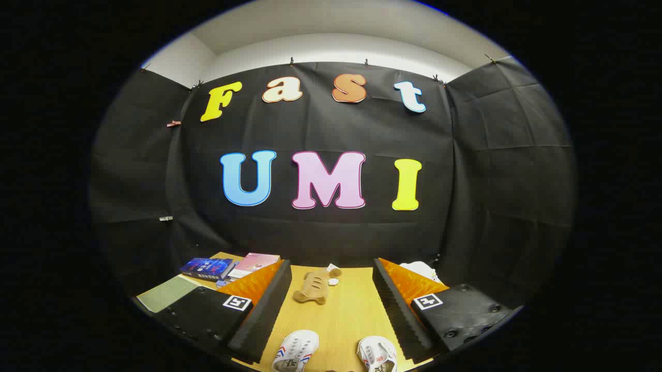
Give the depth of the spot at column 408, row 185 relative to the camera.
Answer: 82.5 cm.
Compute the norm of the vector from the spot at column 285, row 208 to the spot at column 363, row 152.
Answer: 50.2 cm.
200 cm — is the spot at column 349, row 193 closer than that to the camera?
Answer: Yep.
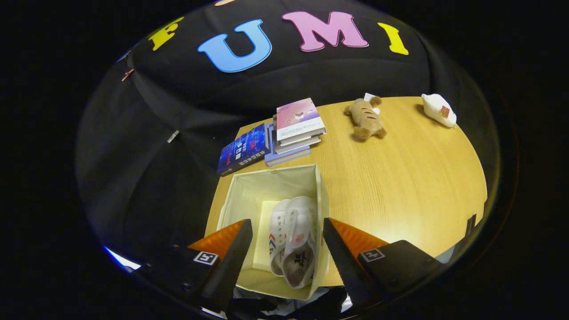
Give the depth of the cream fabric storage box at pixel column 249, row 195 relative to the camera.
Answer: 34.1 cm.
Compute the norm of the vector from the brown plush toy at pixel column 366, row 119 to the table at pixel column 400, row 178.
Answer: 24.3 cm.
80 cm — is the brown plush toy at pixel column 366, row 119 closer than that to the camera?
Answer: Yep.
